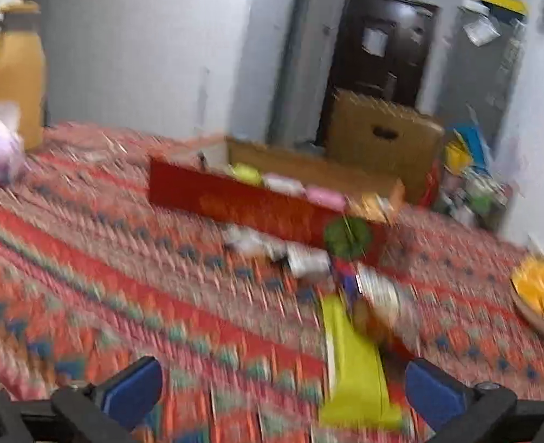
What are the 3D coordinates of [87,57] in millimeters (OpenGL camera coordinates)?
(-1765, 1610, -3375)

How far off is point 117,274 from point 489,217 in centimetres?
206.3

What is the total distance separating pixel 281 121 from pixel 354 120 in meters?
2.88

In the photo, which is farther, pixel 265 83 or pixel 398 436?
pixel 265 83

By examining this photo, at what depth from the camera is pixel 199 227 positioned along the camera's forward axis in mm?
510

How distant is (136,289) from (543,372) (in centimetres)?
42.2

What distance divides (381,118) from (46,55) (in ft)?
12.67

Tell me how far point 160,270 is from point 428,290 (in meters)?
0.31

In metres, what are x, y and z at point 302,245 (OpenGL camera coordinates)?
(0.036, -0.029, -0.489)

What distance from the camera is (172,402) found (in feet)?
0.81

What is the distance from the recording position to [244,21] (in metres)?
2.77

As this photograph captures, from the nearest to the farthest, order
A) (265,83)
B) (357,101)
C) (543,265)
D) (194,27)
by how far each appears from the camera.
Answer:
(543,265) → (357,101) → (194,27) → (265,83)

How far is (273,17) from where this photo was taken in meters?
3.14

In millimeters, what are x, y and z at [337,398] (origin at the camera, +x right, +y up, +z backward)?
(45, -120, -256)

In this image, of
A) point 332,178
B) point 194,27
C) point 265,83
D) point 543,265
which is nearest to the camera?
point 543,265

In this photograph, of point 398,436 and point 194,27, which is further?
point 194,27

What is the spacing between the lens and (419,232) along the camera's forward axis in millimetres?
638

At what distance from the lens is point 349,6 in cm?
441.4

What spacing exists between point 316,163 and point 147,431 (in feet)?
1.77

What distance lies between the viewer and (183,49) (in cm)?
300.2

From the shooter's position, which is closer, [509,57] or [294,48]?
[509,57]

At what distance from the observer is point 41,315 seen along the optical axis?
29.8cm

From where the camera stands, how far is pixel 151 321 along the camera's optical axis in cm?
32.2
